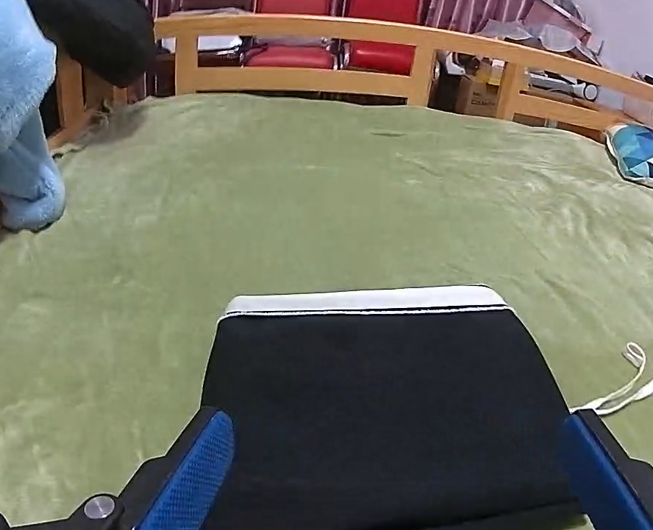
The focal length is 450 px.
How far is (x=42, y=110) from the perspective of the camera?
0.835m

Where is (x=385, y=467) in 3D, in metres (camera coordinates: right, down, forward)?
(0.040, 0.148, 0.306)

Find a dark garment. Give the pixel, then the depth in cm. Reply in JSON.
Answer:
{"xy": [88, 23], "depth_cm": 70.6}

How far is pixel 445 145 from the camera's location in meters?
1.012

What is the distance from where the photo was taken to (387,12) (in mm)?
2033

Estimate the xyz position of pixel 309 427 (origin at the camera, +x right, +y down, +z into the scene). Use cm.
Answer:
(-1.6, 12.7, 34.1)

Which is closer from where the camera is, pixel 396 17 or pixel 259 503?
pixel 259 503

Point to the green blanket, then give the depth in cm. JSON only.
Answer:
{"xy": [331, 192], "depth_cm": 78.6}

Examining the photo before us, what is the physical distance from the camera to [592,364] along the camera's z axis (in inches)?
18.27

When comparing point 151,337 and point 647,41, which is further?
point 647,41

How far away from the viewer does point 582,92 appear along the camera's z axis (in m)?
1.996

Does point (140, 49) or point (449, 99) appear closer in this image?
point (140, 49)

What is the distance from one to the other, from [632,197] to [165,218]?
1.043 m

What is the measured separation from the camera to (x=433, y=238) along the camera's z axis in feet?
2.236

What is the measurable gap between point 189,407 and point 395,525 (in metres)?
0.223

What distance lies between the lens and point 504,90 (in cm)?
118.5

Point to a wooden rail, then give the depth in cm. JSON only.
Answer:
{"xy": [375, 37], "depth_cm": 109.1}

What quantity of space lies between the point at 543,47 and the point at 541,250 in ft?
5.500

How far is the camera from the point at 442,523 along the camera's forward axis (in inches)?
10.85

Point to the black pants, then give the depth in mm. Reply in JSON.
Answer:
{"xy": [382, 398], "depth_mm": 363}

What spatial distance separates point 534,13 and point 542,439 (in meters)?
2.563
